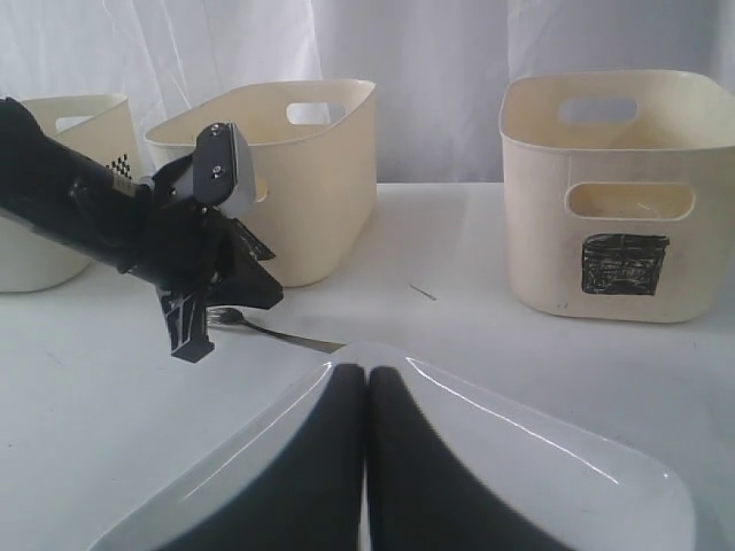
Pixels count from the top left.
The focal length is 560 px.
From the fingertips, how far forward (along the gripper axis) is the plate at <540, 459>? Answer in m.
0.177 m
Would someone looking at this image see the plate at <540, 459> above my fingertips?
No
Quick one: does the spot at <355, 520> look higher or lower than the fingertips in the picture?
Lower
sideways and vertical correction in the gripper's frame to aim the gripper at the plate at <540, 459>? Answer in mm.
Right: 108 mm / down: 167 mm
